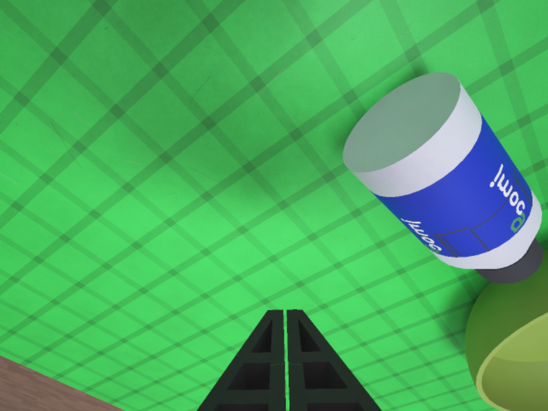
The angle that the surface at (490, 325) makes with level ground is 81°.
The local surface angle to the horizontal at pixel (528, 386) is 73°.
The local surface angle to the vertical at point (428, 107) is 0°.
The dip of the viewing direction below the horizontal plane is 55°.
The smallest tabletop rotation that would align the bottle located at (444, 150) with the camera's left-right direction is 45°.
